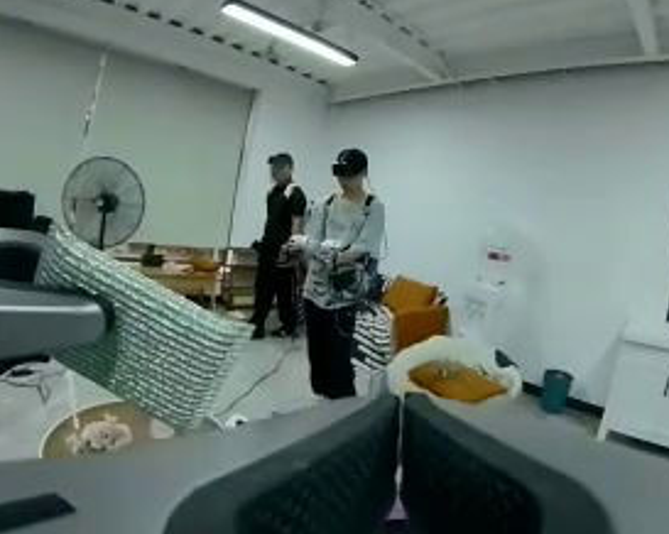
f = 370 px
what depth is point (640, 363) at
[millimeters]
Estimated at 1625 millimeters.
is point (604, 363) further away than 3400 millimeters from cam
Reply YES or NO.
NO
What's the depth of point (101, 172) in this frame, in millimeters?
It's roughly 2995 millimeters from the lens.
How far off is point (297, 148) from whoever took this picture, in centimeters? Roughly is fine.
The depth is 437 centimeters.
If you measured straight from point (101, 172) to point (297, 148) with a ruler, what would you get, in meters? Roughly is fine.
About 2.19 meters apart.
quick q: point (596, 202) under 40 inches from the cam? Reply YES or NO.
NO
